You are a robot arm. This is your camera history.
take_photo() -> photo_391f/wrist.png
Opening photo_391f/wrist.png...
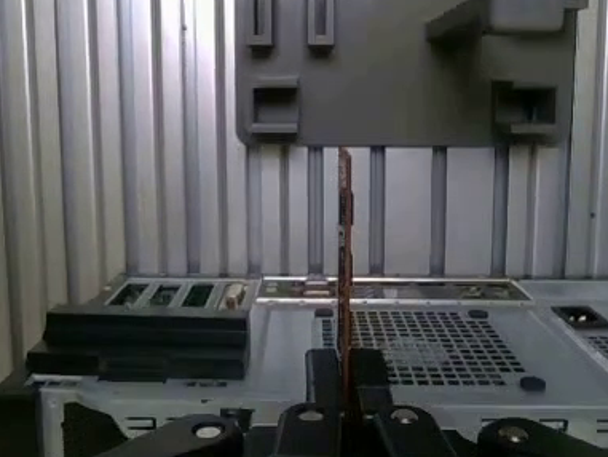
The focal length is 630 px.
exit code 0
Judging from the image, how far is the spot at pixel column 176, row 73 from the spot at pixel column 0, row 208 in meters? It's about 0.14 m.
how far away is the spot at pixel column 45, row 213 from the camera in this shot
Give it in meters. Roughly 0.40 m.
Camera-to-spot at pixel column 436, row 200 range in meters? Somewhere near 0.40 m.
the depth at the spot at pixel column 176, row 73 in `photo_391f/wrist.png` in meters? It's 0.39 m away.
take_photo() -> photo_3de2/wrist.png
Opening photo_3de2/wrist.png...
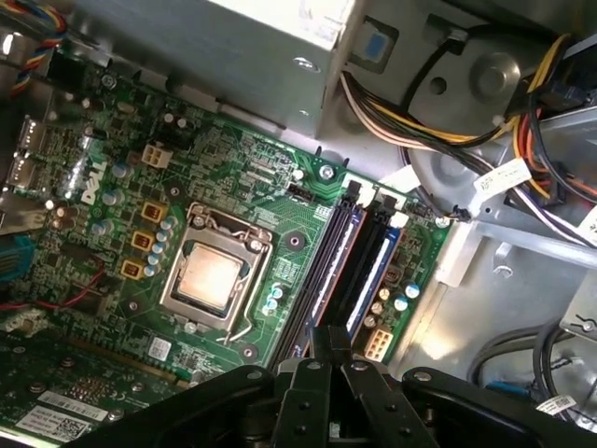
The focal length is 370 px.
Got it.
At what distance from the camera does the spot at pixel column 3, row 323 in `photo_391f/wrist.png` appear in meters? Somewhere near 0.41 m.
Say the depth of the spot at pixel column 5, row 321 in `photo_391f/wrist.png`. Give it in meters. Close to 0.41 m.
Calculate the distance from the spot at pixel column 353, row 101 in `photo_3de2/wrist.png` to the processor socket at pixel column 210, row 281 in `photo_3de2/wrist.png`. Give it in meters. 0.13 m or so.
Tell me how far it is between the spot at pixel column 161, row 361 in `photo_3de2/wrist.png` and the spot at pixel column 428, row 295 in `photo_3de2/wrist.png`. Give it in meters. Looks like 0.17 m.
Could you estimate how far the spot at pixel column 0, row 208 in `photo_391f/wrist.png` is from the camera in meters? It's roughly 0.40 m from the lens.
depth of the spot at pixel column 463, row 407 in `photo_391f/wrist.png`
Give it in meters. It's 0.25 m away.
